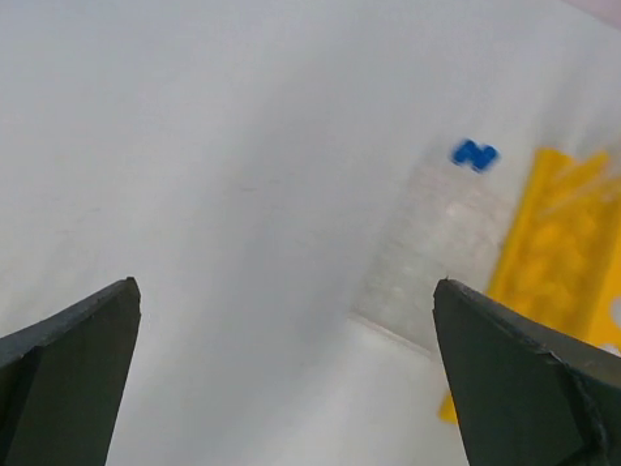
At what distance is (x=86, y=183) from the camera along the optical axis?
1.352 feet

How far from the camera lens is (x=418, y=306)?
399 millimetres

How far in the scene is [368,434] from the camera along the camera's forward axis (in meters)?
0.377

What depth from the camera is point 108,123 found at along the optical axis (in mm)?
425

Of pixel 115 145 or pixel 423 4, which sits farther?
pixel 423 4

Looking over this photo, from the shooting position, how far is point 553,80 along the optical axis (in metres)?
0.448

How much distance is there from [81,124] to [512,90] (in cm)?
37.0

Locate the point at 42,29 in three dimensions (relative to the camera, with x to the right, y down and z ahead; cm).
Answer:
(-24.0, -18.2, 44.3)

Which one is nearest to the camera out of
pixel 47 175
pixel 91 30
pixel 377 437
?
pixel 377 437

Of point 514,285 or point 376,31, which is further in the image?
point 376,31

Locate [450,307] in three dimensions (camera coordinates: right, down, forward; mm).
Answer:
(37, 19, 135)

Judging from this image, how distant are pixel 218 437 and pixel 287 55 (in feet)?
1.043

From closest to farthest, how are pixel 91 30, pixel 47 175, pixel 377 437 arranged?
1. pixel 377 437
2. pixel 47 175
3. pixel 91 30

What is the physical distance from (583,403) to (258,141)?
37.4 centimetres

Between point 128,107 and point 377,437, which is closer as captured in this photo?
point 377,437

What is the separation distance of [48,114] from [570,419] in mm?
454

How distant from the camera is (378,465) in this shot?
14.64 inches

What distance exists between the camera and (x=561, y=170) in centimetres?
41.4

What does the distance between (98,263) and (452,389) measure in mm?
334

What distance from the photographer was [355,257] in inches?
15.99

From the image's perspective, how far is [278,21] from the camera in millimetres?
452

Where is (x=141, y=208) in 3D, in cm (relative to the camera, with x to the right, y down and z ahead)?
(-13.7, -2.0, 40.9)

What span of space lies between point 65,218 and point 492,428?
38.3cm
